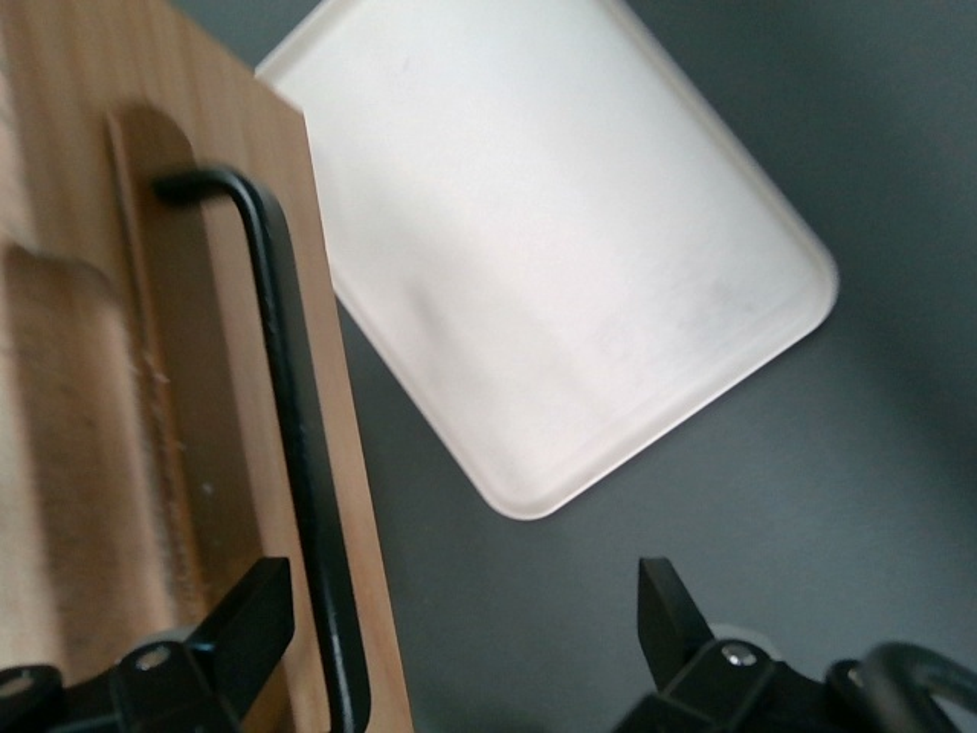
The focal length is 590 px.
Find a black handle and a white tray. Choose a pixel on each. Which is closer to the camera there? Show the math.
Black handle: pixel (266, 228), depth ≈ 16.3 cm
White tray: pixel (565, 255), depth ≈ 40.9 cm
Depths: 16.3 < 40.9
Answer: black handle
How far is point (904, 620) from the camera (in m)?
0.376
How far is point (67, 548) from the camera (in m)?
0.132
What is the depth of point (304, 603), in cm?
17.2
